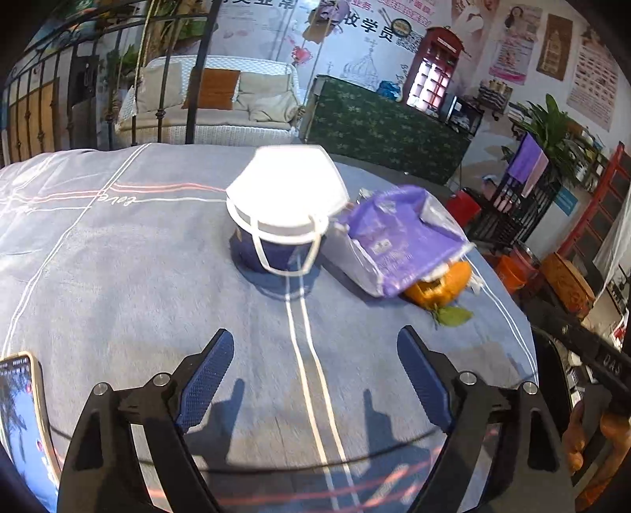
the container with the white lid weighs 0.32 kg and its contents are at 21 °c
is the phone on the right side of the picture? no, it's at the left edge.
what depth is the purple plastic bag located at [398, 237] at
Tell me briefly. Depth: 10 inches.
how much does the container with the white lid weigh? 0.32 kg
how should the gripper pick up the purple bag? pinch it gently, don't squeeze hard
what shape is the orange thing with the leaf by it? it's roundish, like a small fruit.
